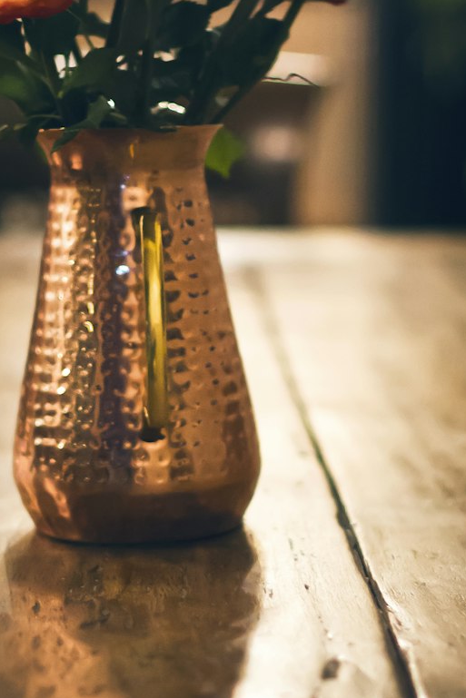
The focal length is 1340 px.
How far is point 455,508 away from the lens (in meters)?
0.77

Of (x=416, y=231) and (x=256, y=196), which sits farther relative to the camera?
(x=416, y=231)

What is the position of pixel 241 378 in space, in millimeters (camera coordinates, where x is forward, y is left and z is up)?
(693, -4, -15)

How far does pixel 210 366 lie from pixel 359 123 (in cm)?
418

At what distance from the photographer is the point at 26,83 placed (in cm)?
63

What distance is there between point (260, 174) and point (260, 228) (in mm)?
86

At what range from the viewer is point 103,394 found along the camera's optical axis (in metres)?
0.65

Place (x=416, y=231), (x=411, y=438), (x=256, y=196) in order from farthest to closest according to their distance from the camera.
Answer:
(x=416, y=231) → (x=256, y=196) → (x=411, y=438)

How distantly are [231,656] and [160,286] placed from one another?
18 cm

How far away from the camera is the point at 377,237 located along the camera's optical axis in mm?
1762

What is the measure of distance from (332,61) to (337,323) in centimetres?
358

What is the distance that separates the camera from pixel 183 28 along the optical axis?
0.64 metres

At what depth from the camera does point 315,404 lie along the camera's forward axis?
1.00m

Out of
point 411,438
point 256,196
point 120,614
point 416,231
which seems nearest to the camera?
point 120,614

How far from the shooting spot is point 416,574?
66 cm

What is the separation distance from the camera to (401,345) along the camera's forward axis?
3.93ft

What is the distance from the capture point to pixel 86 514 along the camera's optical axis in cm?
67

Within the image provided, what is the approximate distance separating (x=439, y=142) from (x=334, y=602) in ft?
12.8

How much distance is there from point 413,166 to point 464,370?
3407 mm

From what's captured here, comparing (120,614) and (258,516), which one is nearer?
(120,614)

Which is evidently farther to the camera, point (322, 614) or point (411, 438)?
point (411, 438)

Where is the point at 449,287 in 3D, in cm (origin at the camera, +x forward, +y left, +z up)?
(146, -23, 7)

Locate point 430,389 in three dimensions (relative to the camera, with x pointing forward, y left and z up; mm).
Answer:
(1050, -152, -32)
